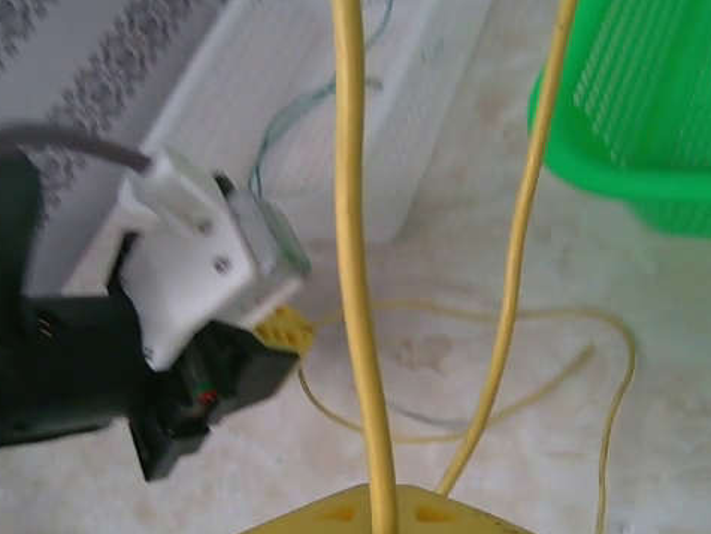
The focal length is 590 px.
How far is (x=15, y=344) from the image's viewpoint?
8.22 inches

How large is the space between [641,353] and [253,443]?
0.269 meters

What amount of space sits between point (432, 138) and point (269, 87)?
216 mm

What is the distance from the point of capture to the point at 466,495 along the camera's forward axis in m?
0.318

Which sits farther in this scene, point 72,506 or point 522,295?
point 72,506

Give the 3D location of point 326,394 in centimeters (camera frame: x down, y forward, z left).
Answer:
(8.9, 41.0, 2.0)

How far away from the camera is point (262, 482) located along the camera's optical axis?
0.400 metres

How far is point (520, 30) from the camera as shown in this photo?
1.627 feet

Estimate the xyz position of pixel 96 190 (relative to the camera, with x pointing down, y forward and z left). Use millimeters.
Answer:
(-99, 786, 338)

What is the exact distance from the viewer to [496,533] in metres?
0.071

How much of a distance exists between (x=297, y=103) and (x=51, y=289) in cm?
40.5

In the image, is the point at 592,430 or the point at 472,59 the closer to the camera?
the point at 592,430

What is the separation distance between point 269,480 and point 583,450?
0.210 m

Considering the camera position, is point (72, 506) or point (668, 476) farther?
point (72, 506)

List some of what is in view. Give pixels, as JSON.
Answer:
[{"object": "yellow cable", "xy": [356, 226]}]

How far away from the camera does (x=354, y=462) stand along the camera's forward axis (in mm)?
368

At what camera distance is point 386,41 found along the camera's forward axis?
583 millimetres

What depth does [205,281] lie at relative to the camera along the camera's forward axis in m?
0.226
